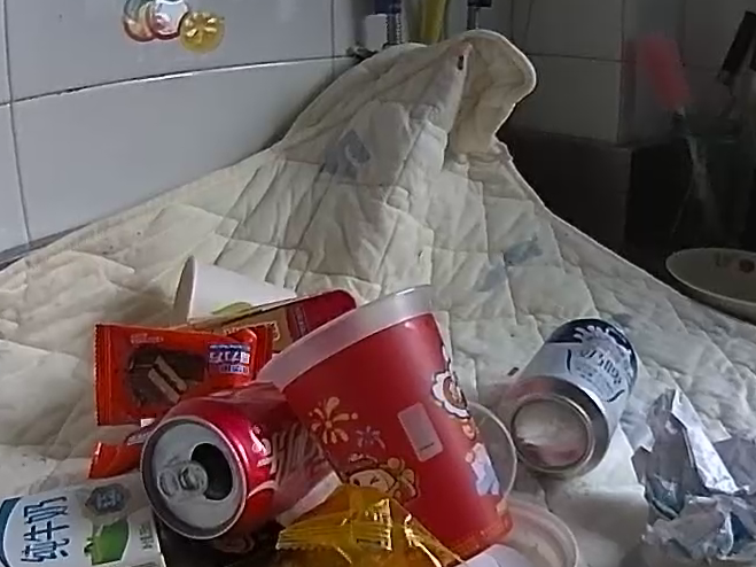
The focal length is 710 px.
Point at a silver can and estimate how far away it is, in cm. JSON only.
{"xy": [571, 393], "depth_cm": 37.7}
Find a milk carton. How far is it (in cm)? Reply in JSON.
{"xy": [45, 561], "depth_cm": 26.6}
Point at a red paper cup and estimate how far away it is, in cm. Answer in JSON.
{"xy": [403, 429], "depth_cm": 29.2}
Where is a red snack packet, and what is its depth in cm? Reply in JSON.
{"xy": [161, 372], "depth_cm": 40.2}
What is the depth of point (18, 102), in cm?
41.3
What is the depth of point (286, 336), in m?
0.44
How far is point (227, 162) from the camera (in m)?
0.58
